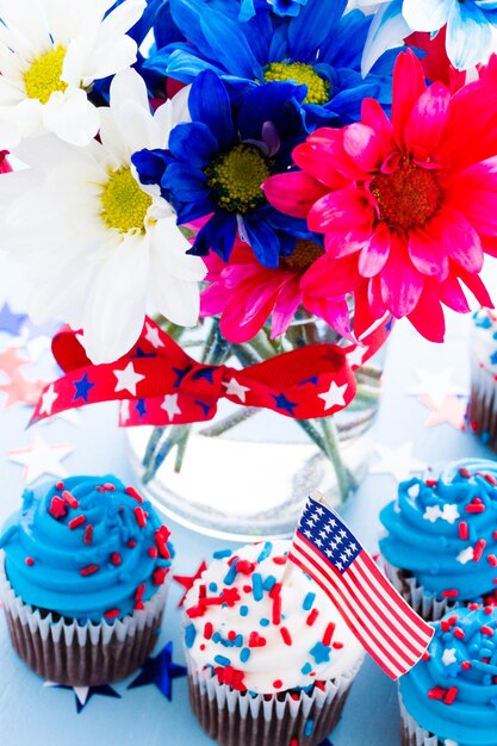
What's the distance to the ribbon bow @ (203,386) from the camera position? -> About 44.7 cm from the camera.
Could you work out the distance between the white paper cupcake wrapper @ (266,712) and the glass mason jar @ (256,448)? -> My estimate is 7.4 cm.
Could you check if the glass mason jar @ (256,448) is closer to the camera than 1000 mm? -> yes
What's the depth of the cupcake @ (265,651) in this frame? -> That's 43.9 cm.
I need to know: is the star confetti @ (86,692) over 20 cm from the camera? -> yes
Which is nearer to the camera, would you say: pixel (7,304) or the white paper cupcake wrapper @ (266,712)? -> The white paper cupcake wrapper @ (266,712) sits closer.
